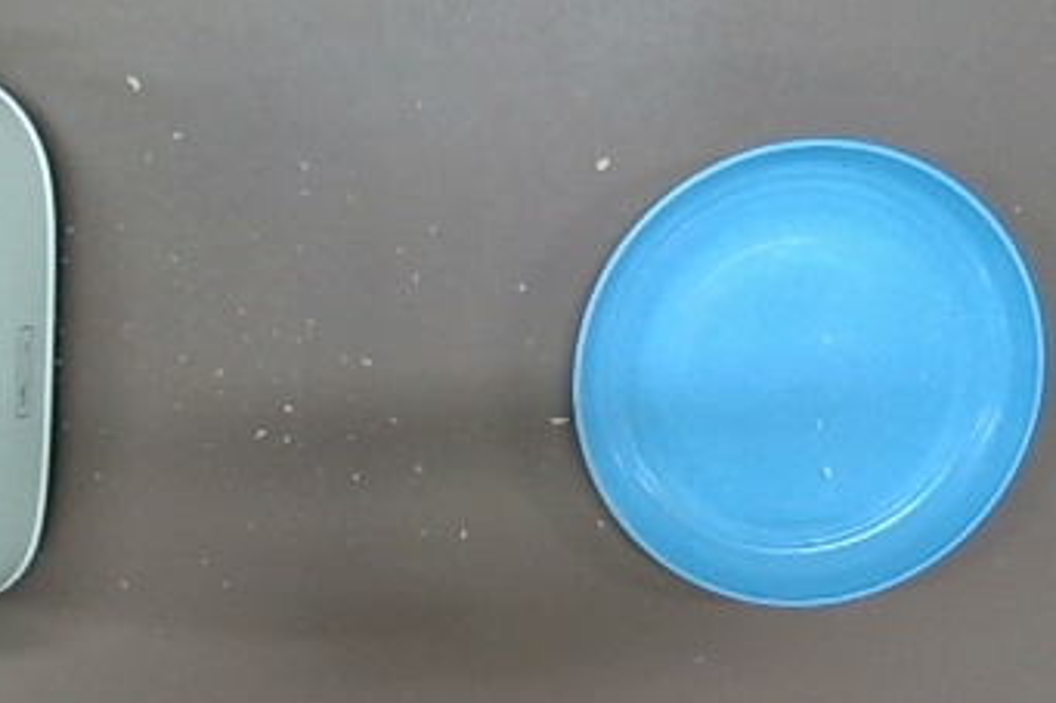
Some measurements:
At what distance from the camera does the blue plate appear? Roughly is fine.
0.52 meters.

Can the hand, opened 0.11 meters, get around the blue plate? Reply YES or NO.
NO.

